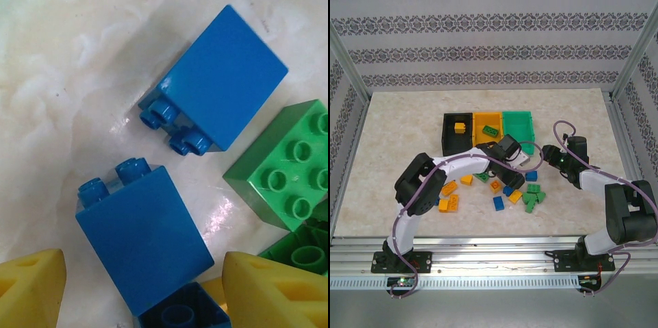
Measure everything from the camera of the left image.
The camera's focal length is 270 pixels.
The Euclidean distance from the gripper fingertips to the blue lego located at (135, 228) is 19 millimeters.
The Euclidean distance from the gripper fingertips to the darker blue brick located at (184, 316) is 31 millimeters.
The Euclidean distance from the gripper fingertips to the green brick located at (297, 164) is 74 millimeters.
